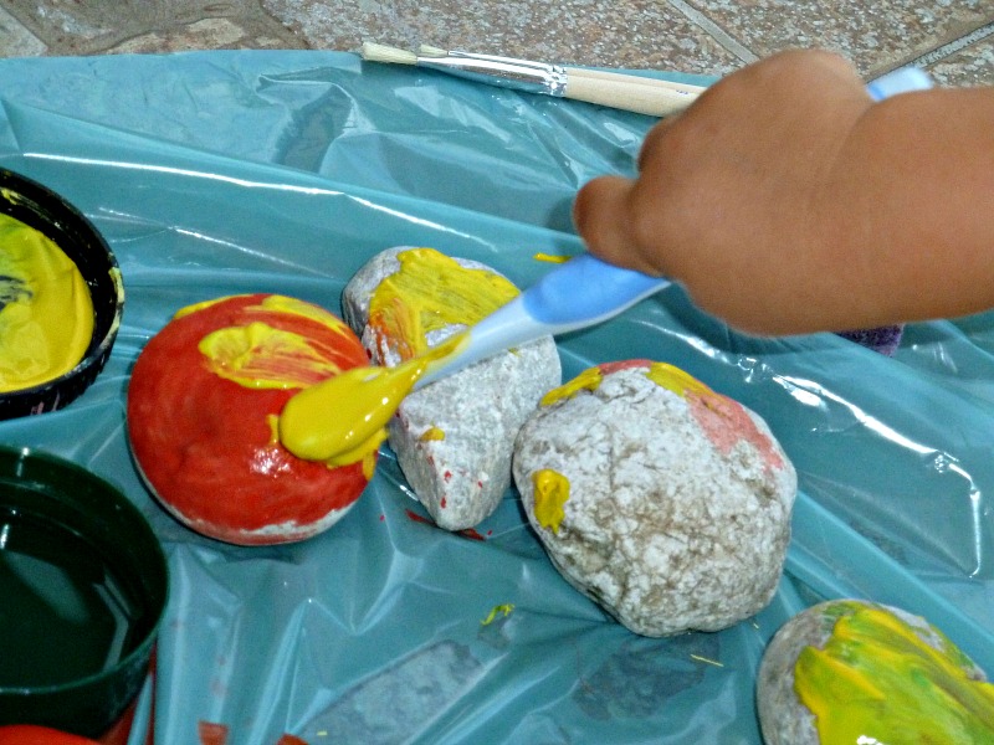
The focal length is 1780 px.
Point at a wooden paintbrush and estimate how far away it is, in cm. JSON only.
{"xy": [548, 78], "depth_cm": 55.4}
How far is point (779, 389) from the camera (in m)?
0.49
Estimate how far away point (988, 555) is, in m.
0.47
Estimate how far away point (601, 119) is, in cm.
56.2
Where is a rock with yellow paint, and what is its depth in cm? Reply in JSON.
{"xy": [464, 401], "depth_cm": 44.3}
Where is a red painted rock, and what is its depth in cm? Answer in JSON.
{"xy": [237, 419], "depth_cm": 40.9}
